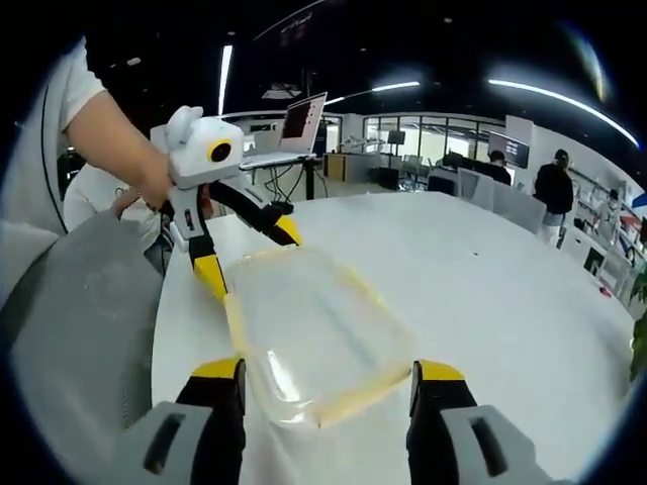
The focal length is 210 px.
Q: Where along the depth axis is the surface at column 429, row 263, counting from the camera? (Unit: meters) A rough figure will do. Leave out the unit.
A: 0.4
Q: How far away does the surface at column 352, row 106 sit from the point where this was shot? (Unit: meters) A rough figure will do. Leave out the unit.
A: 5.2
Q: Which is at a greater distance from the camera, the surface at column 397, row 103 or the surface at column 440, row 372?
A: surface at column 397, row 103
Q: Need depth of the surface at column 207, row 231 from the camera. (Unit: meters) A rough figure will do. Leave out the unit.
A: 0.2
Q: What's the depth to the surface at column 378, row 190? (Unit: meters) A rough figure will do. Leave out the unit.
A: 4.5
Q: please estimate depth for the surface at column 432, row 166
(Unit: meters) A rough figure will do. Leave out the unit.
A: 4.4
